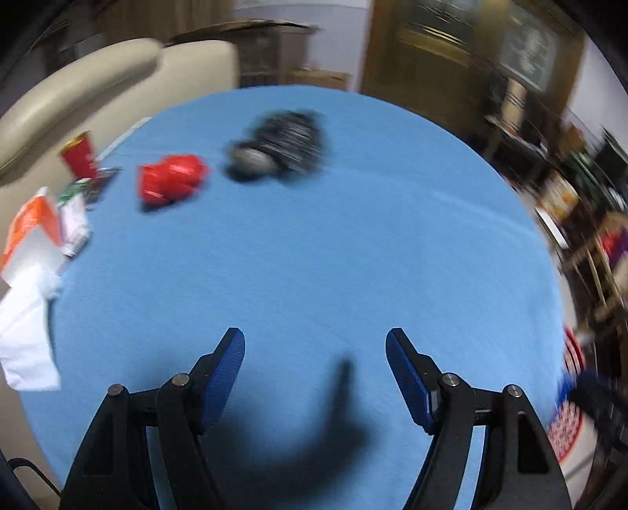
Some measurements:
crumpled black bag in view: Yes
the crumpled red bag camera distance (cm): 20
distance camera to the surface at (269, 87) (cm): 50
